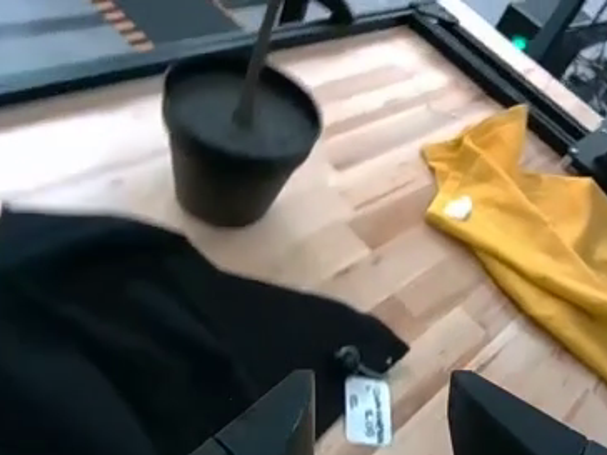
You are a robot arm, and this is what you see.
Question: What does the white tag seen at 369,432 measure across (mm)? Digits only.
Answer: 35

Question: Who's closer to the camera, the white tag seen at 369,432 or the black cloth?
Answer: black cloth

